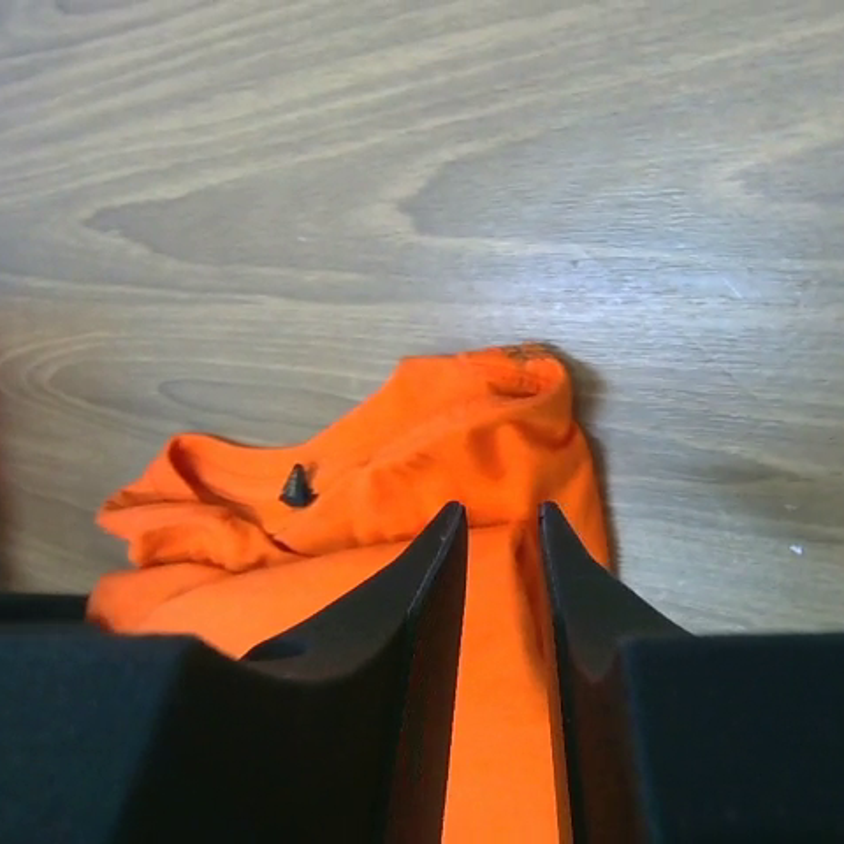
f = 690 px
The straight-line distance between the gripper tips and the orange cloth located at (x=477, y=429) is 45 millimeters.
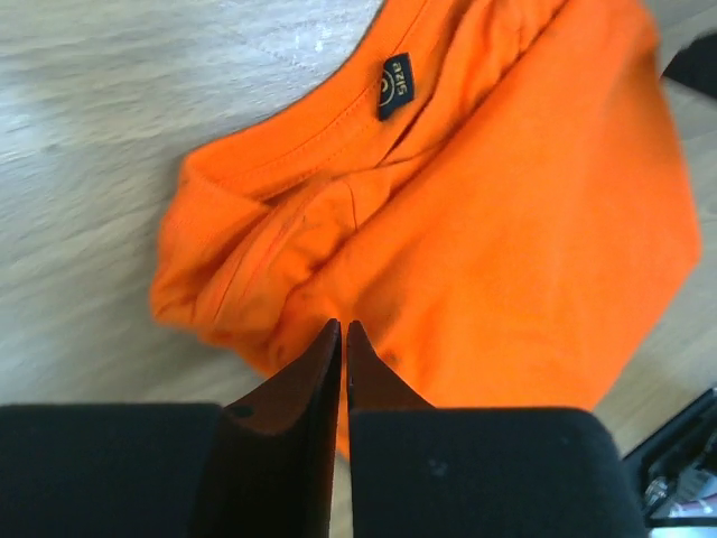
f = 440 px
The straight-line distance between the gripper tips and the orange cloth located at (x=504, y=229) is 77 millimeters.
